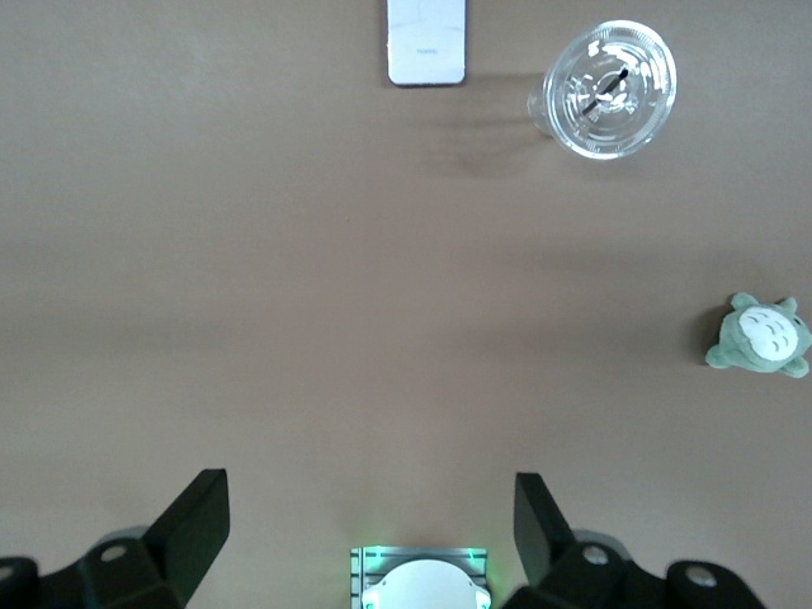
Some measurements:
Query: How should I move — left/right, up/down — so the gripper aims at the phone? Measure in centimetres. Reply in plain English.
Result: Move the gripper 3.1 centimeters to the right and 28.9 centimeters up.
Query: At what distance from the camera does the phone appear? Measure in centimetres. Reply in plain English.
Result: 46.7 centimeters or so.
